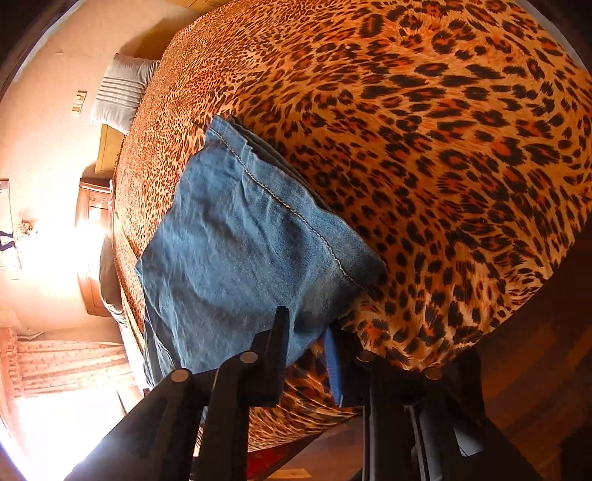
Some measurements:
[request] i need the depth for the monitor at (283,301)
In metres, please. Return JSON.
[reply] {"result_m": null}
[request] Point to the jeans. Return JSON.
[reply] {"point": [241, 252]}
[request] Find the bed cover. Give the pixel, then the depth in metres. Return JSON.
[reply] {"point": [444, 147], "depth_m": 0.089}
